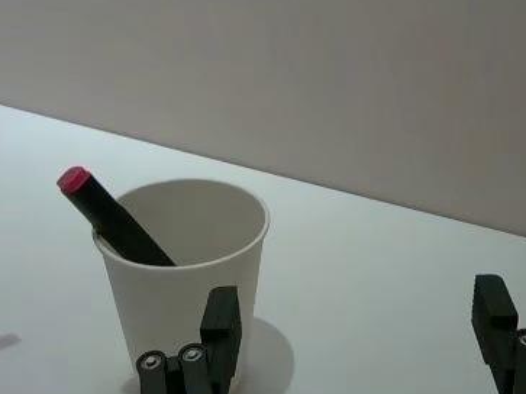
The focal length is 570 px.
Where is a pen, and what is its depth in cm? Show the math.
Location: (87, 194)
Endpoints: (100, 235), (127, 211)
Size in pixels = sqrt((127 - 100)**2 + (235 - 211)**2) = 36 px
Real size ~ 1.7 cm
Depth = focal length * real size / size in pixels = 570 * 1.7 / 36 = 26.9 cm
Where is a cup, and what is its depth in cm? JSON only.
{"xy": [206, 223], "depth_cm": 34.5}
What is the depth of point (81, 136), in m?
0.612
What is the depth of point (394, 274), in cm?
45.4
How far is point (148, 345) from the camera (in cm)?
29.3
